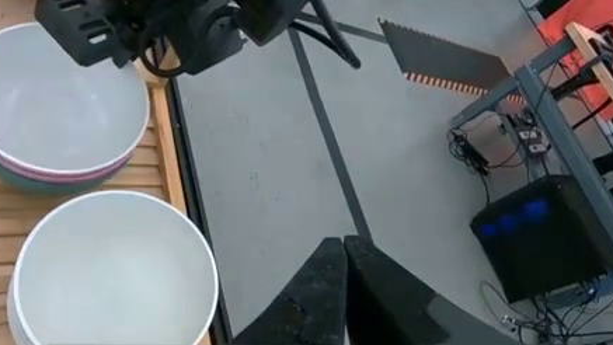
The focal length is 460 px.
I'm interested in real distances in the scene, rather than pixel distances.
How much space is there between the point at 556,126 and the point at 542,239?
0.589 meters

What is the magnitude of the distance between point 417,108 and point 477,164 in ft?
1.576

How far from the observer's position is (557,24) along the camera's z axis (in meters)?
4.610

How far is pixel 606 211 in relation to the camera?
80.47 inches

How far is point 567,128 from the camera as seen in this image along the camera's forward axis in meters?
2.243

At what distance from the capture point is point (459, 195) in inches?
94.93

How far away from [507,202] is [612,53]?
0.885m

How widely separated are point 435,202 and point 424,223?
0.181m

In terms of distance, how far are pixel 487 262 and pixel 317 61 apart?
4.329ft

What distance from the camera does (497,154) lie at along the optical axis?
2.780 meters

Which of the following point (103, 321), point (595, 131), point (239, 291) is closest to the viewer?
point (103, 321)

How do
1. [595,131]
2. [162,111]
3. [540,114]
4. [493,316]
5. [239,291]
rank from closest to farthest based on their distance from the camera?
[162,111] → [239,291] → [493,316] → [540,114] → [595,131]

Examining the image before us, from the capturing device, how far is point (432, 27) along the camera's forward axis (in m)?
3.273

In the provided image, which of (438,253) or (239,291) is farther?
(438,253)

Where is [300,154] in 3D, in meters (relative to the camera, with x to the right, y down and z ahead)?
(-0.025, -0.073, 1.898)

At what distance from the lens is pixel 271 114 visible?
1.925 meters

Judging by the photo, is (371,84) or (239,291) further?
(371,84)

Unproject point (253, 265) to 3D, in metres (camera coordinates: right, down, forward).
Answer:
(-0.181, 0.315, 1.517)

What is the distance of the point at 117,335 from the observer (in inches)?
13.62

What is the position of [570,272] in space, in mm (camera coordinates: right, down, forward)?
(1162, 443, 2005)

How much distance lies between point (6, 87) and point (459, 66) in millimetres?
3162

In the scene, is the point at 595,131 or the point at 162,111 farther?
the point at 595,131

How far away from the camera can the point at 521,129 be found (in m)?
2.584
